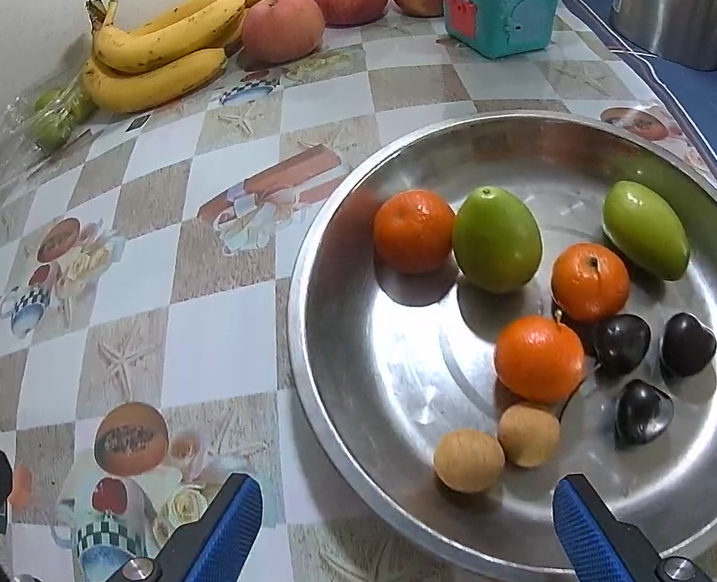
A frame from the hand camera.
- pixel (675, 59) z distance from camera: 0.292 m
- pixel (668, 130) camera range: 0.241 m
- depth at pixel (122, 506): 0.177 m
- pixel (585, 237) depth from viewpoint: 0.207 m
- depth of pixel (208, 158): 0.290 m
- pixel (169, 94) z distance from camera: 0.349 m
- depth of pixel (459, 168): 0.227 m
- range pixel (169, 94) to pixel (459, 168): 0.283 m
